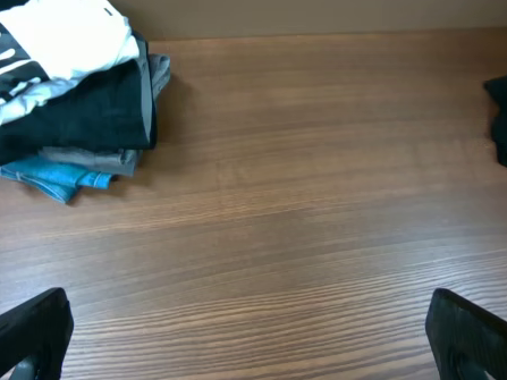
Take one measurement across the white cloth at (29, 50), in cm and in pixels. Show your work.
Real size ~ 13.3 cm
Edges: (11, 9), (50, 98)
Apparent size = sqrt((50 - 11)**2 + (98 - 9)**2) = 97 px
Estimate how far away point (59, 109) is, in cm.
47.5
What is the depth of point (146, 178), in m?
0.593
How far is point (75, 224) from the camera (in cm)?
54.8
